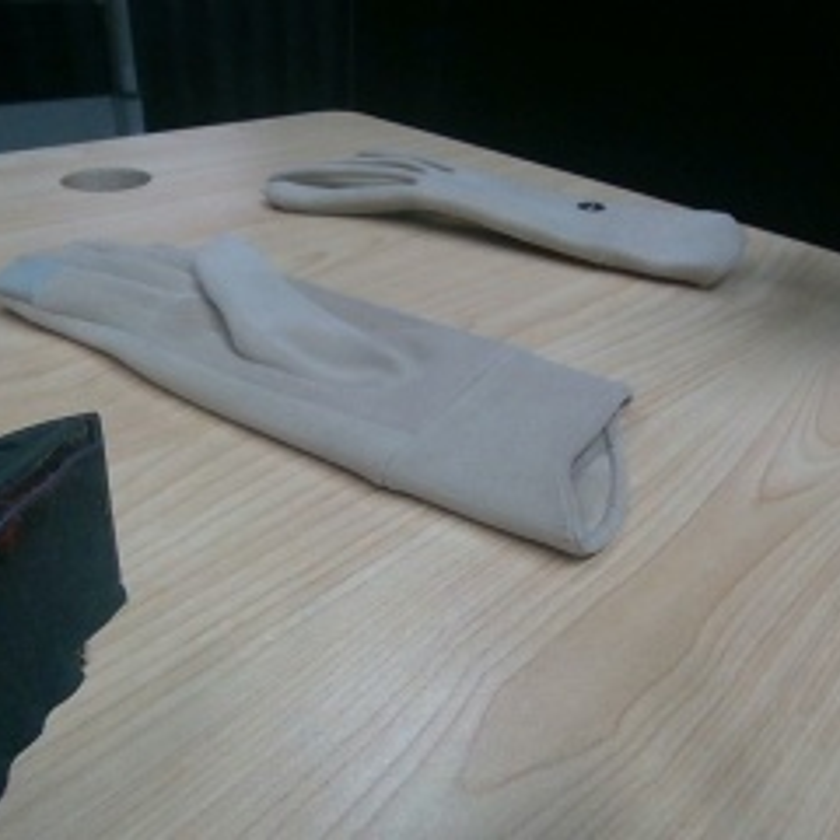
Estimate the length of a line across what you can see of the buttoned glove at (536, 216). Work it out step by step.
True span: about 24.3 cm
Opposite edges: (288, 171), (742, 255)
Span in pixels = sqrt((742 - 288)^2 + (255 - 171)^2) = 462 px
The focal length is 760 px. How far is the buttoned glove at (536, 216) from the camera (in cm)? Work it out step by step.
Distance = focal length * true span / span in pixels = 760 * 24.3 / 462 = 40.0 cm
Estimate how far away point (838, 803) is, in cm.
14.2
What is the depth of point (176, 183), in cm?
44.1
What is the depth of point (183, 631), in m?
0.17
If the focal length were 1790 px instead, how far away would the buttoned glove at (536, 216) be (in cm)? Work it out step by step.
Distance = focal length * true span / span in pixels = 1790 * 24.3 / 462 = 94.1 cm
